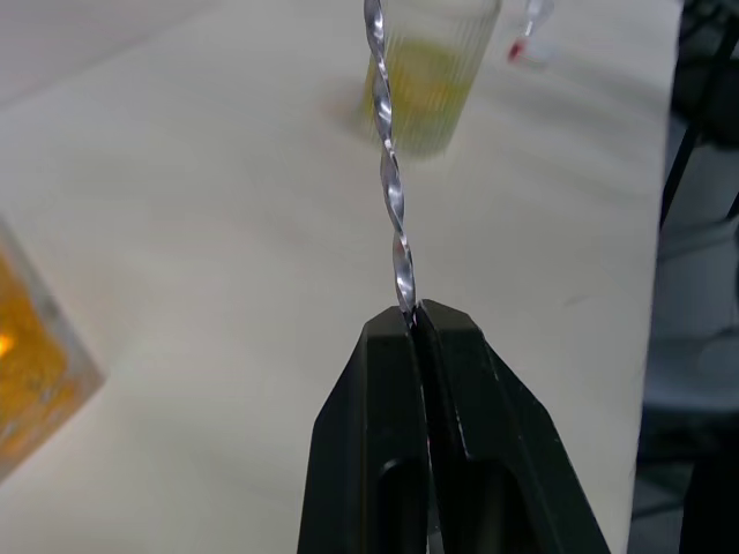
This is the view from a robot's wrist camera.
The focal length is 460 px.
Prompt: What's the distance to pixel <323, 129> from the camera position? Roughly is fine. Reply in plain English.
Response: In this image, the depth of pixel <323, 129> is roughly 12 inches.

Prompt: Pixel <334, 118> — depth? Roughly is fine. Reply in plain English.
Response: Pixel <334, 118> lies at roughly 12 inches from the camera.

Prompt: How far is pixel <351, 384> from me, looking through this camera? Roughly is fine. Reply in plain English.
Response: From the viewpoint of this photo, pixel <351, 384> is 3 inches away.

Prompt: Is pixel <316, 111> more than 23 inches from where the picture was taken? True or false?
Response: false

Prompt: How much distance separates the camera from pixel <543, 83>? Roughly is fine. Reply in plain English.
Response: The z-distance from the camera to pixel <543, 83> is 15 inches.

